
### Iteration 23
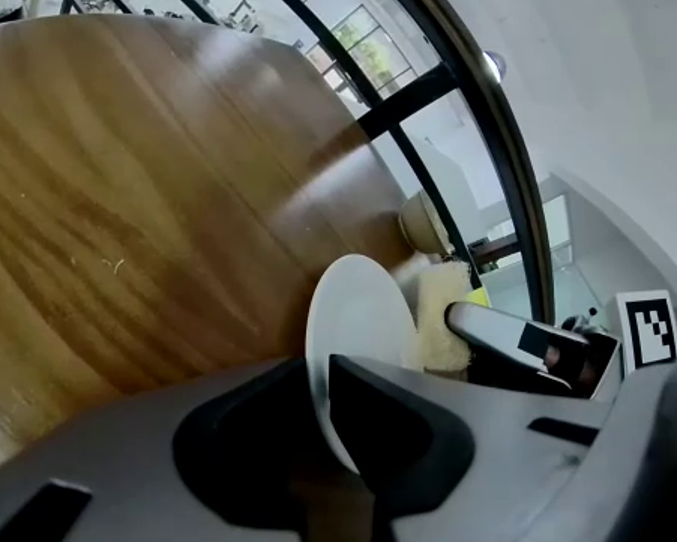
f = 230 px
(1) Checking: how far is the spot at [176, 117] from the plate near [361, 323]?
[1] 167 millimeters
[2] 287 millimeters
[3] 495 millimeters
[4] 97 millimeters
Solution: 1
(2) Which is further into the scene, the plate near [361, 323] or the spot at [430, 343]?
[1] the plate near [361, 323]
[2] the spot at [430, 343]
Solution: 2

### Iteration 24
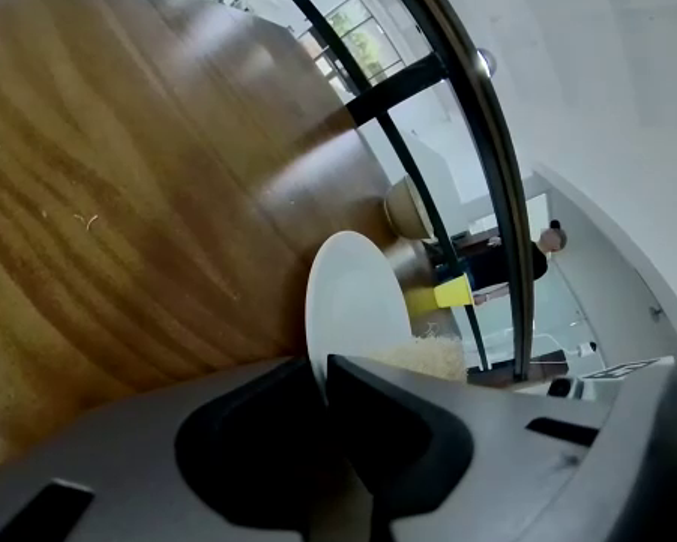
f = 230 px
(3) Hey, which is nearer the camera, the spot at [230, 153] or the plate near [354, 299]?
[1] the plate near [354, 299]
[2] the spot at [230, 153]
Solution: 2
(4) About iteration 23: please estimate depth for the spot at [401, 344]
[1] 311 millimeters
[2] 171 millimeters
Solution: 2
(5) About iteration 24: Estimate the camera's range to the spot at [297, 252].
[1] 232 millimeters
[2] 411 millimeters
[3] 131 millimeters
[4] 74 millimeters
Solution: 3
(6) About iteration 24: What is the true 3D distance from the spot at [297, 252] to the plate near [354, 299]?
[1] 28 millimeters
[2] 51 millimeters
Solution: 2
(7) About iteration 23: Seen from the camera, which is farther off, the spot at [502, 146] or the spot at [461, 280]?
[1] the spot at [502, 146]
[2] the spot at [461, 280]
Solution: 1
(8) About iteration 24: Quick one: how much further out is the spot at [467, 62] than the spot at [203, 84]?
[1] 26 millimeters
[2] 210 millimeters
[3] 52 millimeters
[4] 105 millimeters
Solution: 2
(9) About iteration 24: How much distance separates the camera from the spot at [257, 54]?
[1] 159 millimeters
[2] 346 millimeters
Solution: 1
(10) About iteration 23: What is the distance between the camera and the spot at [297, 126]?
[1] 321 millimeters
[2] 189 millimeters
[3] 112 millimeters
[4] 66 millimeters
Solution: 2
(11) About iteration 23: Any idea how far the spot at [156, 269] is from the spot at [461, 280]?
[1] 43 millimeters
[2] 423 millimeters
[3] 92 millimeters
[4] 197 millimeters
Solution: 4
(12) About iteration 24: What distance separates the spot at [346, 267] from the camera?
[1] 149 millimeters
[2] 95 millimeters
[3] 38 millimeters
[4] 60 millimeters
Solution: 1
